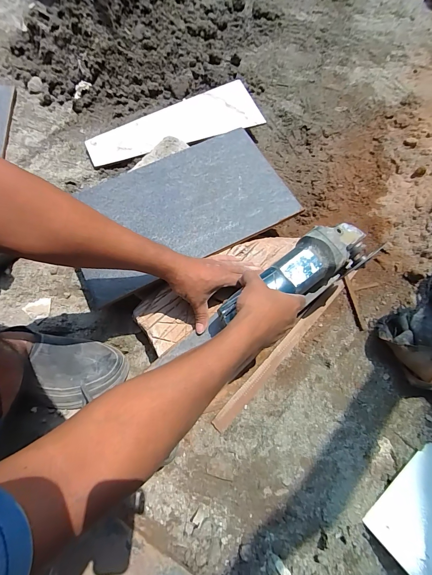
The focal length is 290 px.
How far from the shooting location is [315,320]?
1.777 feet

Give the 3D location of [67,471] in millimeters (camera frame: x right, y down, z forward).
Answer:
(-112, 139, 219)

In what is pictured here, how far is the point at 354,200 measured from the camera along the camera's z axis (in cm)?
65.0

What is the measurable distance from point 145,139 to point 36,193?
0.447 metres

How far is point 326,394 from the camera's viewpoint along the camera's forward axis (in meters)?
0.499

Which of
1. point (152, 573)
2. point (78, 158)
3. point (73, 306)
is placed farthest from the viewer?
point (78, 158)

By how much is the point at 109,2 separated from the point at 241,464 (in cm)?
103.7

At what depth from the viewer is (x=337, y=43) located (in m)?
0.799

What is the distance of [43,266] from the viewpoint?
59.4cm

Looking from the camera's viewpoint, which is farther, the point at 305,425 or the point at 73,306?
the point at 73,306

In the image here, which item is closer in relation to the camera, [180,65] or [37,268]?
[37,268]

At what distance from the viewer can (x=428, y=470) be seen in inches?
17.59

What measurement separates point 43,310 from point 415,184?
0.808m

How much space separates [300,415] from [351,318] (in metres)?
0.209

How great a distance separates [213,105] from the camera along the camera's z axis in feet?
2.251

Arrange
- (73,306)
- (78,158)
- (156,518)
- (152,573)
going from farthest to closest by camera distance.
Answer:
(78,158)
(73,306)
(156,518)
(152,573)

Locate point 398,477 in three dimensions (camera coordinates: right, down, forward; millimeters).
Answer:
(282, 294, 449)

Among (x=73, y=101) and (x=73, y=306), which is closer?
(x=73, y=306)

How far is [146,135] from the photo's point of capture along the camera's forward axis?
2.198ft

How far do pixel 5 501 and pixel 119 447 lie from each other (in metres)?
0.076

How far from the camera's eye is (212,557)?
43.0cm

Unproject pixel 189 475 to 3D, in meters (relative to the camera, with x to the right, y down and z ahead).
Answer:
(-0.042, 0.295, 0.456)

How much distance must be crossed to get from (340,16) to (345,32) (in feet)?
0.268
